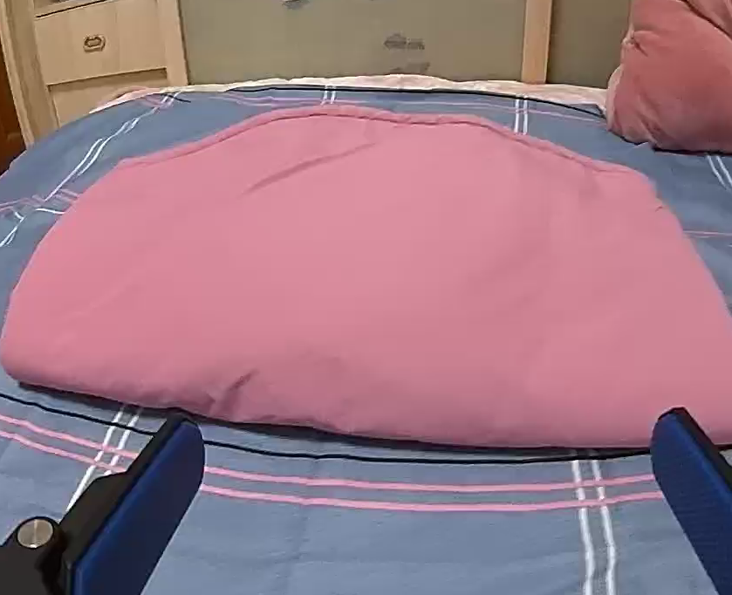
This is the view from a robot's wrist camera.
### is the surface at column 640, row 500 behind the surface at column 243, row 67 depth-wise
No

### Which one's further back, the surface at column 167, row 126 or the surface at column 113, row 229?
The surface at column 167, row 126

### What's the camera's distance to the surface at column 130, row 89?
116.9cm

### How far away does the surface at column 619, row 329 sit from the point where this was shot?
31.9cm

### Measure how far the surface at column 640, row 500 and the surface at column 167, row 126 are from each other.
78.3cm

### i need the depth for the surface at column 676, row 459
9.6cm

